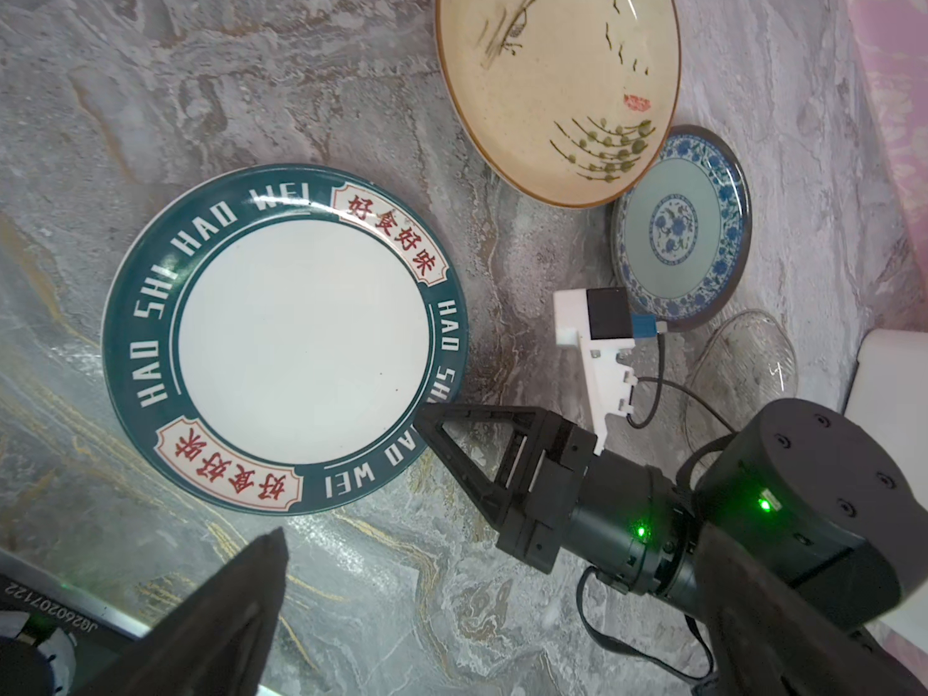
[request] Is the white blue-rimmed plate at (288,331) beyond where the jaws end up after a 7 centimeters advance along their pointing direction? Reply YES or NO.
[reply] YES
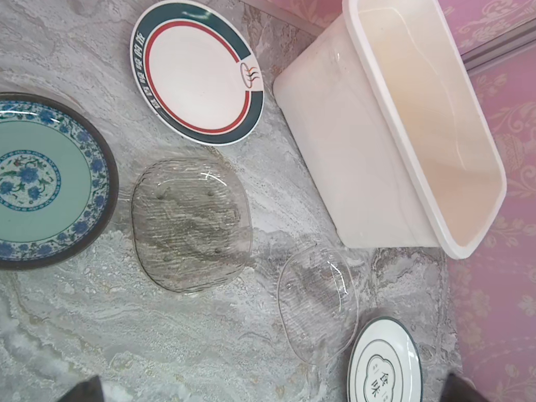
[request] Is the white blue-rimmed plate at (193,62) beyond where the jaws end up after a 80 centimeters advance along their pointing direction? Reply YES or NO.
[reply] NO
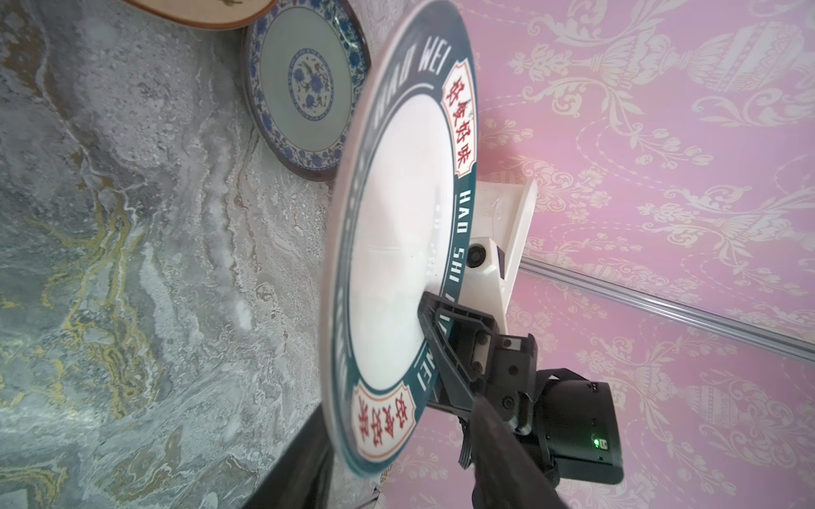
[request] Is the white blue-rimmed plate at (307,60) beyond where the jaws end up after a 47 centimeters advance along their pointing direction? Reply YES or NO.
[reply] NO
